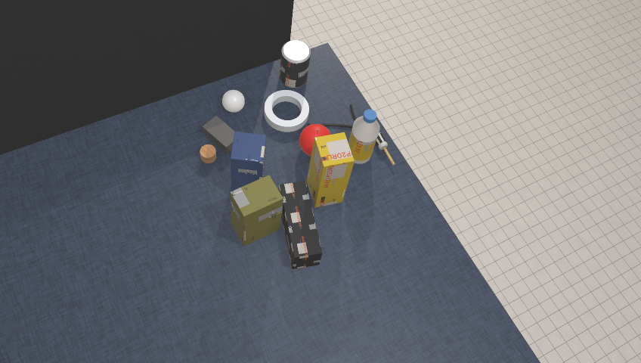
(1) What distance separates the bottle at [363, 136] from the camera, in cm?
Solution: Around 145cm.
(2) Estimate the true distance between the box at [299, 225] and the bottle at [363, 136]. Use cm.
Solution: Roughly 26cm.
(3) Between the point at [292, 197] and the cylinder at [208, 153], what's the distance, in cm?
Solution: Around 24cm, point to point.
(4) Determine the distance from the point at [322, 122] to the point at [367, 131]. Use cm.
Solution: Approximately 20cm.
